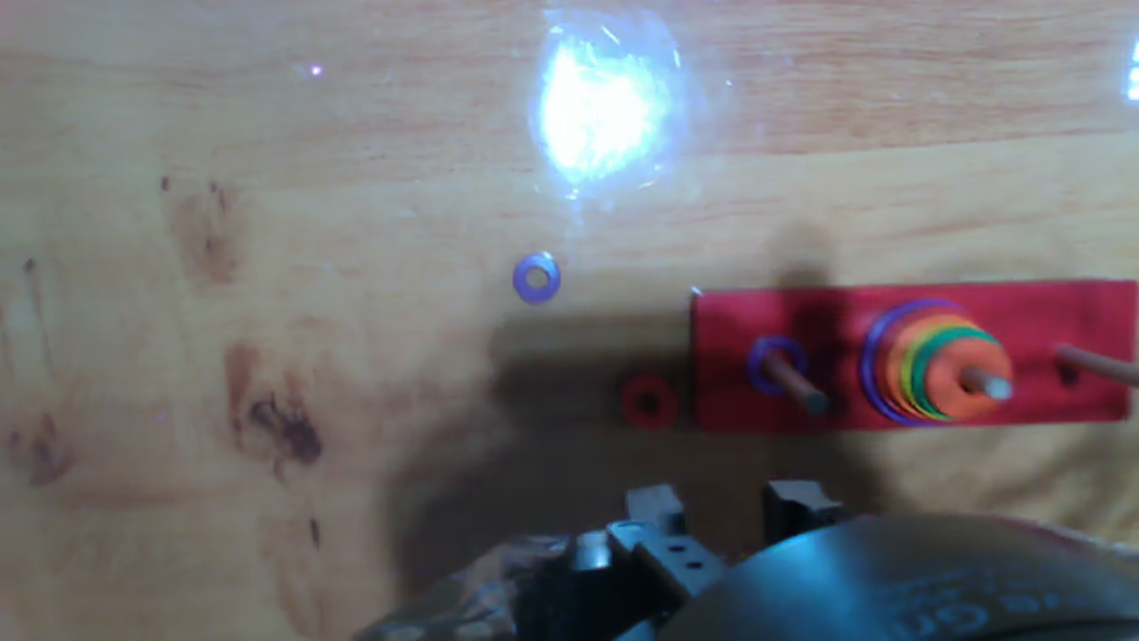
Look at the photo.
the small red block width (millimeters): 23
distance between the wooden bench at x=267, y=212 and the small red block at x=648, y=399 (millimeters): 173
